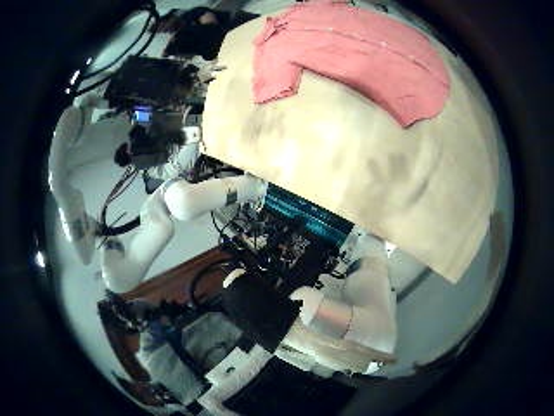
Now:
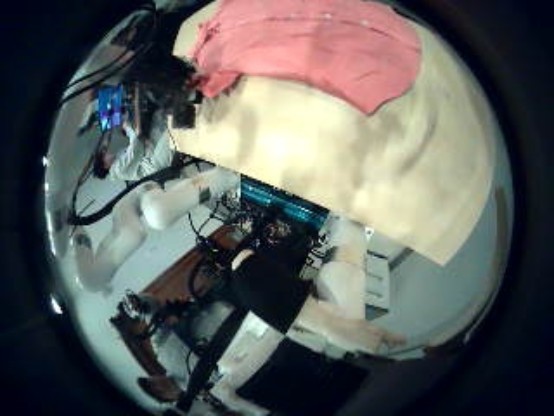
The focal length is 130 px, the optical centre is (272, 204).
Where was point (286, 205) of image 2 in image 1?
[309, 219]
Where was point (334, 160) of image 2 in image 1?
[364, 176]
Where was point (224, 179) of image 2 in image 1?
[252, 186]
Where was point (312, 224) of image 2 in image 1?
[332, 241]
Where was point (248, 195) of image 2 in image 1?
[271, 206]
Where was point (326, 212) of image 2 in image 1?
[349, 228]
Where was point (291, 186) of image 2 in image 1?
[320, 198]
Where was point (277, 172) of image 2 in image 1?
[308, 184]
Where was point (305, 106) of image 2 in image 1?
[341, 127]
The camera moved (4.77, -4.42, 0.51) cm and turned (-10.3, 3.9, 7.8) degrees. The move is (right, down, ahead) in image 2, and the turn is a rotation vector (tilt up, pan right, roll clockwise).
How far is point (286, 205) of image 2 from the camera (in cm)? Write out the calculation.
Same point in image 1: (309, 219)
Lens distortion: small
Corrected for the turn = (309, 219) rotated by (10.3, -3.9, -7.8) degrees = (300, 191)
Shift in x = 300 - 286 = 14 px
Pixels from centre = 300 - 272 = 28 px
Depth = (focal length * move right - pixels from centre * move ahead) / shift = (130 * 4.77 - 28 * 0.51) / 14 = (620.1 - 14.28) / 14 = 605.82 / 14 = 43.3 cm
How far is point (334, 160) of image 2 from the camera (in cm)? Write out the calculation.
Same point in image 1: (364, 176)
Lens distortion: too large to triangulate
Estimated depth ≈ 24.4 cm
